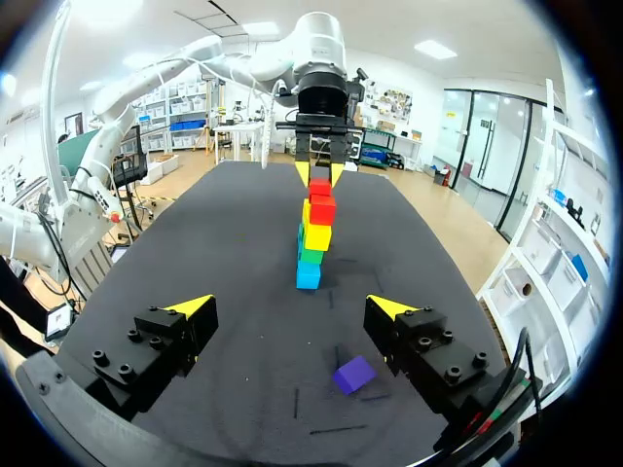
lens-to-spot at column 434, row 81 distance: 3.3 m.
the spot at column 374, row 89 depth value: 3.6 m.
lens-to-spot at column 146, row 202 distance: 1.9 m.
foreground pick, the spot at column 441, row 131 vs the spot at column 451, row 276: The spot at column 451, row 276.
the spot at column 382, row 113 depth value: 3.9 m.
